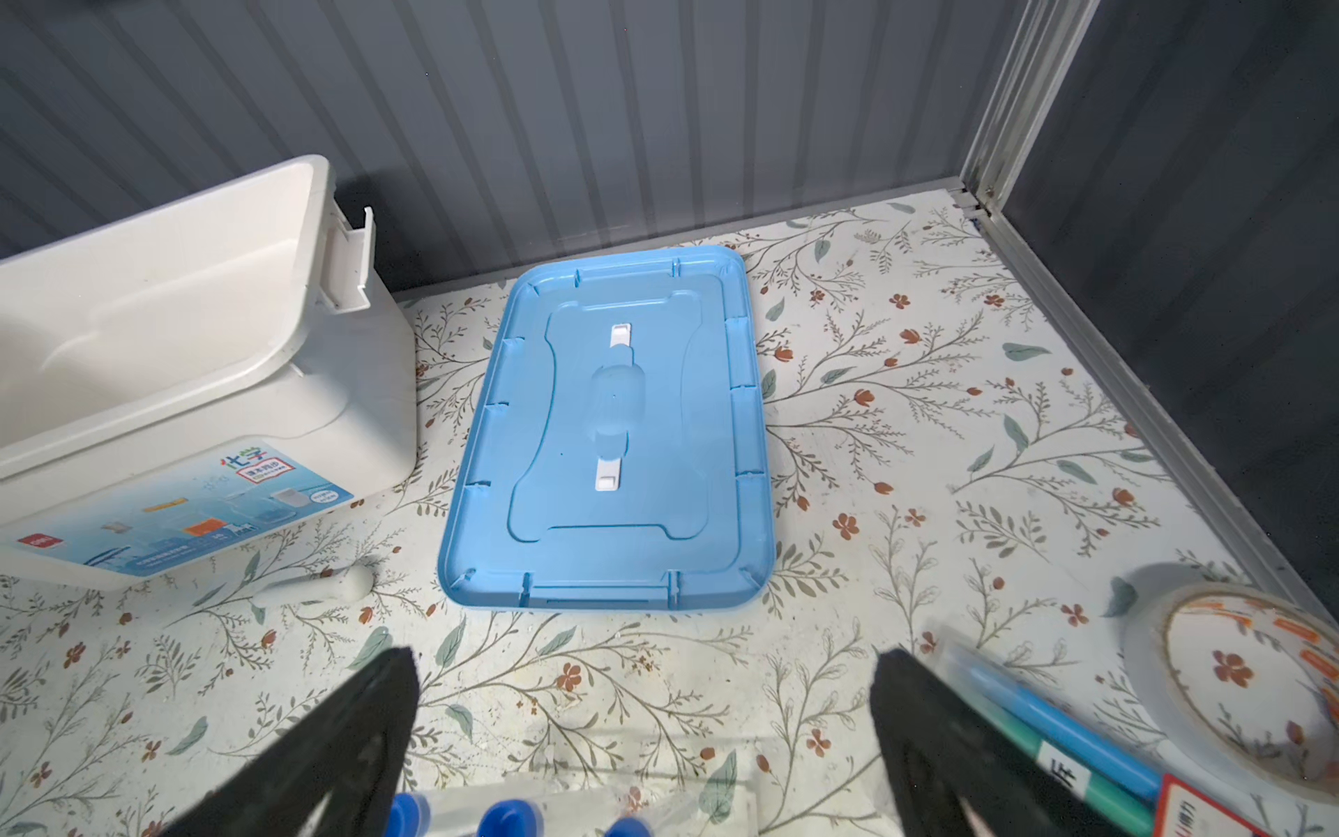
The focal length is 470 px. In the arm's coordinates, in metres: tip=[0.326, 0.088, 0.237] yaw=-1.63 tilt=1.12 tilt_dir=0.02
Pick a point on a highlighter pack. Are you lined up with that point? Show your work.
Highlighter pack: pixel (1051, 730)
Going straight down, the gripper lands at: (704, 748)
Error right in the picture ≈ 0.177 m
Error up in the picture ≈ 0.003 m
Picture right, in the arm's axes = (cos(yaw), sin(yaw)) = (cos(-1.63), sin(-1.63)) = (-0.059, -0.998)
Picture up, in the arm's axes = (-sin(yaw), cos(yaw)) = (0.998, -0.059)
Move = error right · picture right + error up · picture up = 0.177 · (-0.059, -0.998) + 0.003 · (0.998, -0.059) = (-0.007, -0.177) m
Target = tip + move = (0.326, 0.088) + (-0.007, -0.177) = (0.319, -0.089) m
Length of the move = √((-0.007)² + (-0.177)²) = 0.177 m
Lined up (within 0.02 m)? 0.177 ≥ 0.02, so no
